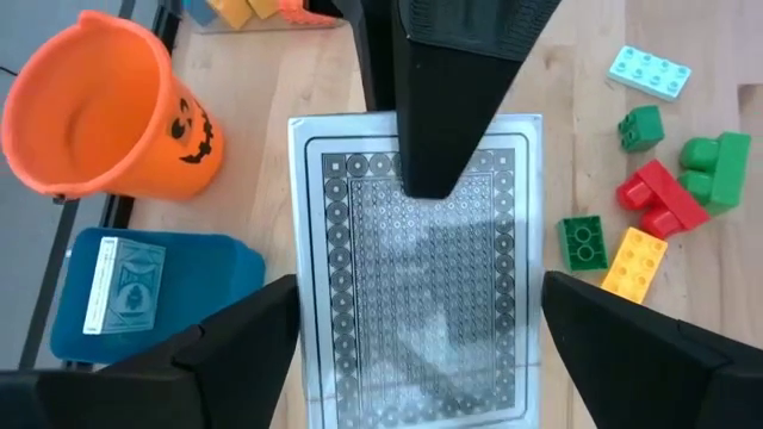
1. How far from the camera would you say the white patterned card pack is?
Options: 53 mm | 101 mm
101 mm
